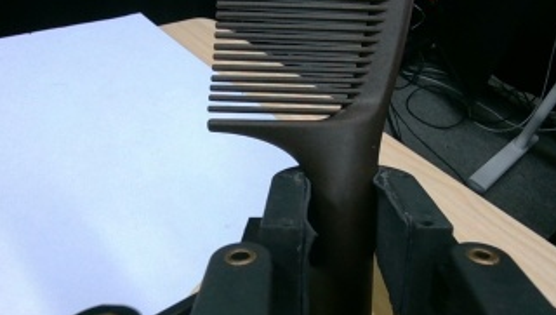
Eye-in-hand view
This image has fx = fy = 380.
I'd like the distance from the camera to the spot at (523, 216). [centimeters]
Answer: Approximately 117.1 cm.
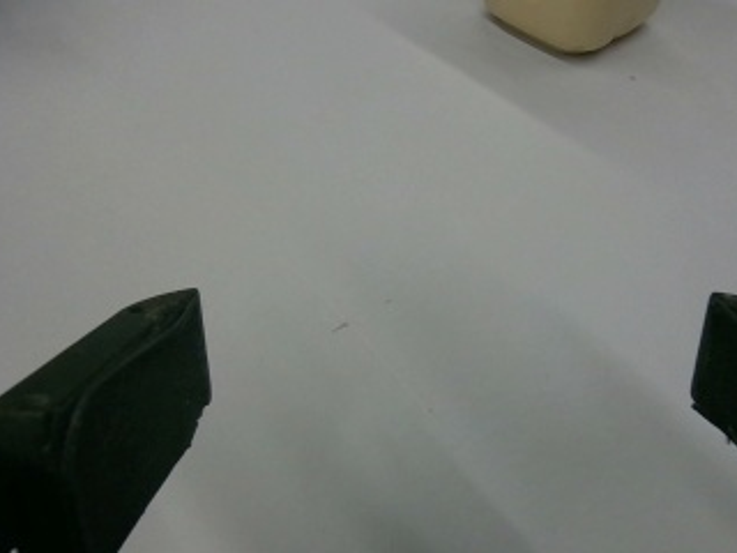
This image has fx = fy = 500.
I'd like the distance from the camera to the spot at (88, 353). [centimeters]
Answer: Approximately 6.8 cm.
